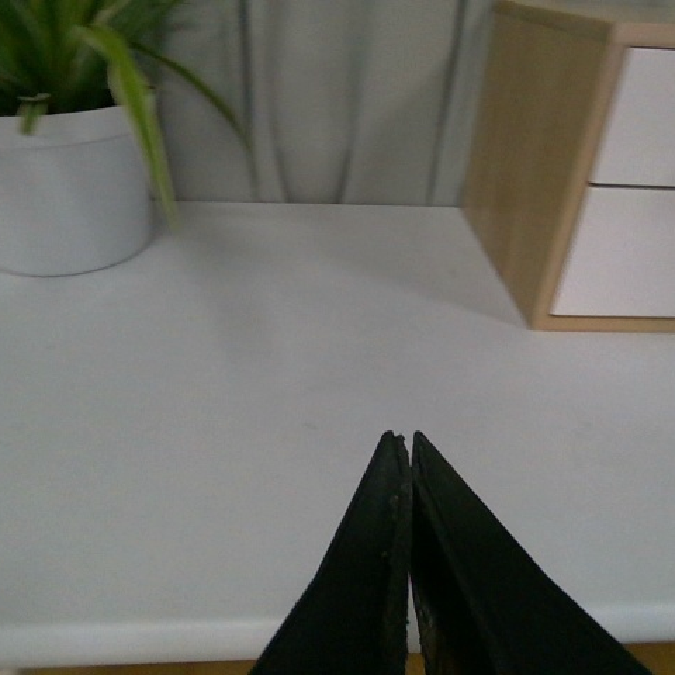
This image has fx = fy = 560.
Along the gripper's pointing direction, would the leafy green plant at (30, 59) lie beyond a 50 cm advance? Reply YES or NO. NO
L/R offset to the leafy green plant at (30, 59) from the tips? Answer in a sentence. The arm's lateral step to align the jaws with the leafy green plant at (30, 59) is 22.6 cm to the left.
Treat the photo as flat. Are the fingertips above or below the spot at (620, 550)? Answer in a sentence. The fingertips appear above the spot at (620, 550) in the photo.
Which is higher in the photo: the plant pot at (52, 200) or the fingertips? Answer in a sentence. The plant pot at (52, 200) is higher in the photo.
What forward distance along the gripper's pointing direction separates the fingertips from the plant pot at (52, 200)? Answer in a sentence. To be level with the plant pot at (52, 200), the gripper must still advance 35.2 cm.
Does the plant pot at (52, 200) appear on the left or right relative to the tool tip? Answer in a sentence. The plant pot at (52, 200) is positioned to the gripper's left.
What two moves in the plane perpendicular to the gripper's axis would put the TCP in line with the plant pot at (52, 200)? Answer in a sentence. To line the gripper up with the plant pot at (52, 200) in its own frame, it should move 23.3 cm to the left and 5.1 cm down.
